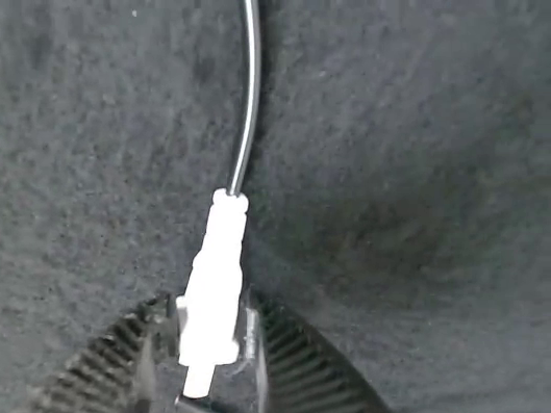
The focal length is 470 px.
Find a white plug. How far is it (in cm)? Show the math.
Location: (207, 306)
Endpoints: (186, 292), (239, 295)
Apparent size = √((239 − 186)² + (295 − 292)²) = 53 px
Actual size ≈ 1.3 cm
Depth = focal length × actual size ÷ apparent size = 470 × 1.3 ÷ 53 = 11.5 cm
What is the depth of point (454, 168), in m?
0.11
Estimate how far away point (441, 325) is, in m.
0.13
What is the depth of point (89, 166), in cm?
10.9
